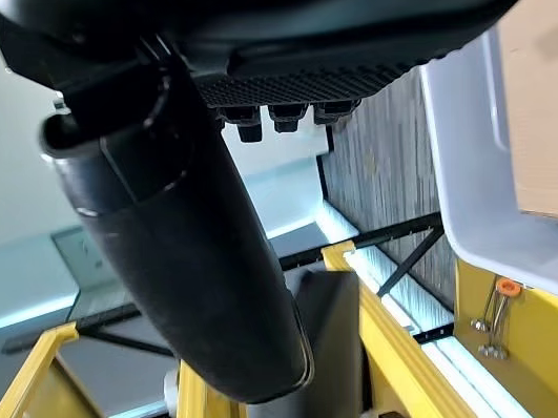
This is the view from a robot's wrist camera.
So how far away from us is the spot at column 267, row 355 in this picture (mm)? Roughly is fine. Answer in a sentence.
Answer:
The camera is 71 millimetres from the spot at column 267, row 355.
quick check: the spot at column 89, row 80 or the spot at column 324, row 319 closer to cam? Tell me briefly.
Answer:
Going with the spot at column 89, row 80.
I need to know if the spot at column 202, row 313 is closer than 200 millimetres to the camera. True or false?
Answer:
True.
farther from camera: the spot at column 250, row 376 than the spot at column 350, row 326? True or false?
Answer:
False.
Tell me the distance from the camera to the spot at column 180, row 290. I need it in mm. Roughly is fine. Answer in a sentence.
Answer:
That's 62 millimetres.
